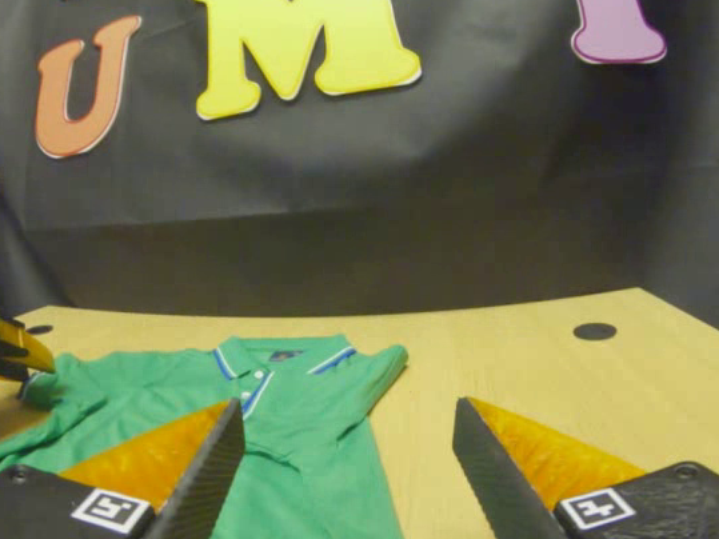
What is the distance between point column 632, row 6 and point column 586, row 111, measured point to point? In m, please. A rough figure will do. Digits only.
0.20
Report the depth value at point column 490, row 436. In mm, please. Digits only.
121
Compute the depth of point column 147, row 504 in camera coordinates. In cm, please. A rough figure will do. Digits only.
7
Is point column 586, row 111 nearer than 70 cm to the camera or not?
Yes
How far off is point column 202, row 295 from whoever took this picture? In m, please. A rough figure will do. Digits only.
0.67
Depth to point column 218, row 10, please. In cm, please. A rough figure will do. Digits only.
56
